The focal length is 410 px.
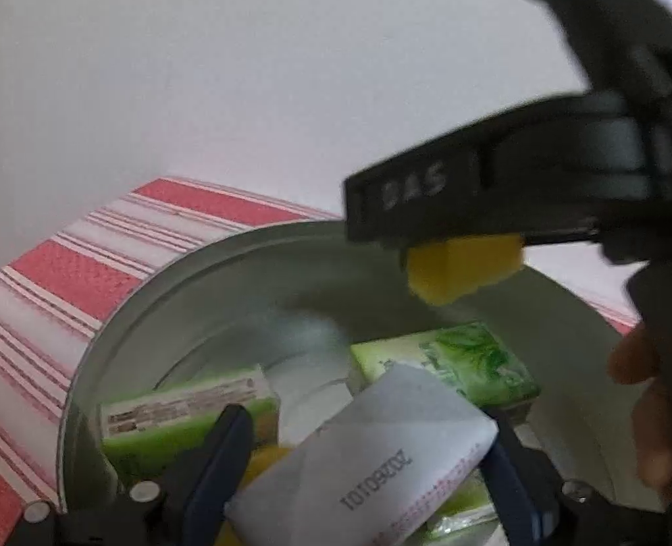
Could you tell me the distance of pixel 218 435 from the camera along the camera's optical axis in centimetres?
9.2

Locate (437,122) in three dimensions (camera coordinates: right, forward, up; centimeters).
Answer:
(9.4, 35.8, 14.6)

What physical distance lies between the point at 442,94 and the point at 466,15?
8.2 cm

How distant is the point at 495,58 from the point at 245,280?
0.288m

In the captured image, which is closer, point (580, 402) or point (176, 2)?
point (580, 402)

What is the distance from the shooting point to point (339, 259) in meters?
0.257

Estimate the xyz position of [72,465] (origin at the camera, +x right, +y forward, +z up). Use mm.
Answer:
(-93, 105, -63)

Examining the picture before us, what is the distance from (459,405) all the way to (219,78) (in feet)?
1.422

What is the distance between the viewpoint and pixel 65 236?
33.0 centimetres

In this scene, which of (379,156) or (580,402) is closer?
(580,402)

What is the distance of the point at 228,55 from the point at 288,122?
0.108 meters

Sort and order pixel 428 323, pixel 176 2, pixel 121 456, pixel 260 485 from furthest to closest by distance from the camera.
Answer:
pixel 176 2 > pixel 428 323 > pixel 121 456 > pixel 260 485

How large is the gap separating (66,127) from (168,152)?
23.8 centimetres

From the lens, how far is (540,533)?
5.9 centimetres

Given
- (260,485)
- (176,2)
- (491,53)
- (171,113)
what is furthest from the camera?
(171,113)

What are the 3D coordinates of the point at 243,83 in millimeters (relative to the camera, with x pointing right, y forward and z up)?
(-104, 400, 209)

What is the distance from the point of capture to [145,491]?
0.231ft

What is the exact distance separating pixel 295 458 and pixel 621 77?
99 millimetres

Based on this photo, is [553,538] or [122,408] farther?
[122,408]

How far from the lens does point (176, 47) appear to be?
1.310ft

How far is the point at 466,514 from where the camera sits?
0.482ft

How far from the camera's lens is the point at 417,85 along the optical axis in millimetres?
345

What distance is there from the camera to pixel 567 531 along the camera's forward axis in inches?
2.29
